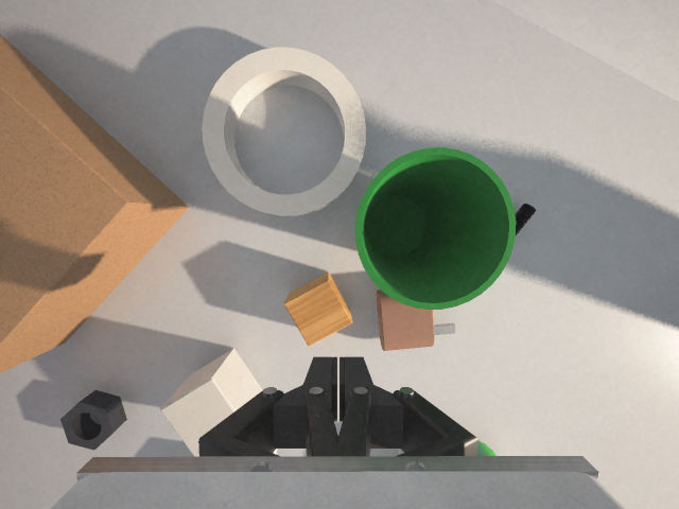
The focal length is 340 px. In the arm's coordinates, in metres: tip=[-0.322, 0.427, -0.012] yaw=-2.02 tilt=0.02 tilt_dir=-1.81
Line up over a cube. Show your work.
Cube: pixel (318, 309)
Spot straight below the gripper: (335, 322)
Gap right in the picture ≈ -0.011 m
Gap up in the picture ≈ 0.009 m
Picture right, in the arm's axes = (cos(yaw), sin(yaw)) = (cos(-2.02), sin(-2.02)) = (-0.434, -0.901)
Picture up, in the arm's axes = (-sin(yaw), cos(yaw)) = (0.901, -0.434)
Move = gap right * picture right + gap up * picture up = -0.011 * (-0.434, -0.901) + 0.009 * (0.901, -0.434) = (0.013, 0.006) m
New position = tip + move = (-0.322, 0.427) + (0.013, 0.006) = (-0.309, 0.433) m
Distance to move = sqrt(0.013^2 + 0.006^2) = 0.014 m
Already lined up (within 0.02 m)? 0.014 < 0.02, so yes
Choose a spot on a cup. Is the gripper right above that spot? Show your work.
Cup: pixel (435, 228)
Spot straight below the gripper: (335, 322)
Gap right in the picture ≈ 0.067 m
Gap up in the picture ≈ 0.060 m
Picture right, in the arm's axes = (cos(yaw), sin(yaw)) = (cos(-2.02), sin(-2.02)) = (-0.434, -0.901)
Picture up, in the arm's axes = (-sin(yaw), cos(yaw)) = (0.901, -0.434)
Move = gap right * picture right + gap up * picture up = 0.067 * (-0.434, -0.901) + 0.060 * (0.901, -0.434) = (0.025, -0.086) m
New position = tip + move = (-0.322, 0.427) + (0.025, -0.086) = (-0.297, 0.341) m
Distance to move = sqrt(0.025^2 + (-0.086)^2) = 0.090 m
Lined up (within 0.02 m)? 0.090 >= 0.02, so no
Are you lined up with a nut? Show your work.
Nut: pixel (86, 426)
Spot straight below the gripper: (335, 322)
Gap right in the picture ≈ -0.182 m
Gap up in the picture ≈ -0.085 m
Picture right, in the arm's axes = (cos(yaw), sin(yaw)) = (cos(-2.02), sin(-2.02)) = (-0.434, -0.901)
Picture up, in the arm's axes = (-sin(yaw), cos(yaw)) = (0.901, -0.434)
Move = gap right * picture right + gap up * picture up = -0.182 * (-0.434, -0.901) + (-0.085) * (0.901, -0.434) = (0.002, 0.201) m
New position = tip + move = (-0.322, 0.427) + (0.002, 0.201) = (-0.320, 0.628) m
Distance to move = sqrt(0.002^2 + 0.201^2) = 0.201 m
Lined up (within 0.02 m)? 0.201 >= 0.02, so no
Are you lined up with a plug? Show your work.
Plug: pixel (406, 325)
Spot straight below the gripper: (335, 322)
Gap right in the picture ≈ 0.048 m
Gap up in the picture ≈ -0.006 m
Picture right, in the arm's axes = (cos(yaw), sin(yaw)) = (cos(-2.02), sin(-2.02)) = (-0.434, -0.901)
Picture up, in the arm's axes = (-sin(yaw), cos(yaw)) = (0.901, -0.434)
Move = gap right * picture right + gap up * picture up = 0.048 * (-0.434, -0.901) + (-0.006) * (0.901, -0.434) = (-0.026, -0.041) m
New position = tip + move = (-0.322, 0.427) + (-0.026, -0.041) = (-0.348, 0.386) m
Distance to move = sqrt((-0.026)^2 + (-0.041)^2) = 0.049 m
Lined up (within 0.02 m)? 0.049 >= 0.02, so no
